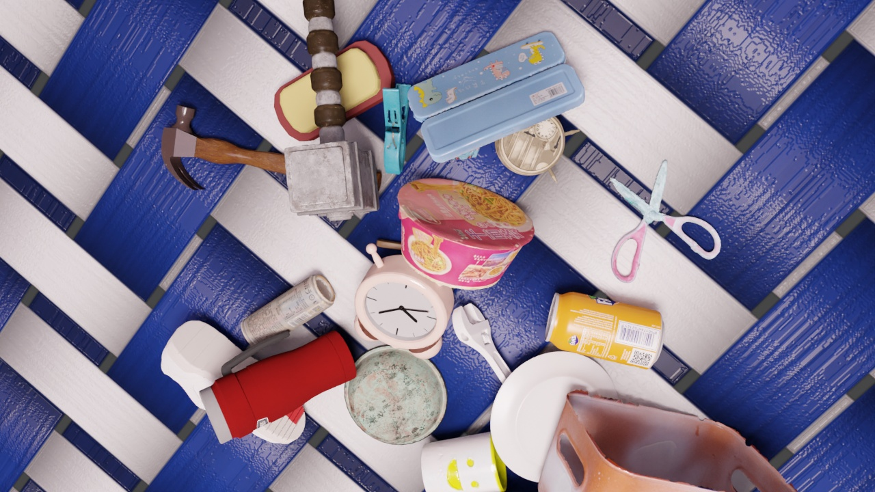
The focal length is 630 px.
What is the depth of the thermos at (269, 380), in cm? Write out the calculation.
Edges: (208, 418), (350, 350)
Actual size across the line of sight ≈ 21.7 cm
Size in pixels = sqrt((350 - 208)^2 + (418 - 350)^2) = 157 px
Depth = focal length * actual size / size in pixels = 630 * 21.7 / 157 = 87.1 cm
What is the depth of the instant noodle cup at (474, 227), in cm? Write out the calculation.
Edges: (401, 234), (534, 234)
Actual size across the line of sight ≈ 17.1 cm
Size in pixels = 534 - 401 = 133 px
Depth = focal length * actual size / size in pixels = 630 * 17.1 / 133 = 81.0 cm
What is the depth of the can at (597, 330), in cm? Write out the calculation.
Edges: (548, 316), (662, 342)
Actual size across the line of sight ≈ 15.5 cm
Size in pixels = sqrt((662 - 548)^2 + (342 - 316)^2) = 117 px
Depth = focal length * actual size / size in pixels = 630 * 15.5 / 117 = 83.5 cm
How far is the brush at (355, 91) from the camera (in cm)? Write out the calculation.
Edges: (280, 123), (387, 59)
Actual size across the line of sight ≈ 17.0 cm
Size in pixels = sqrt((387 - 280)^2 + (123 - 59)^2) = 125 px
Depth = focal length * actual size / size in pixels = 630 * 17.0 / 125 = 85.7 cm
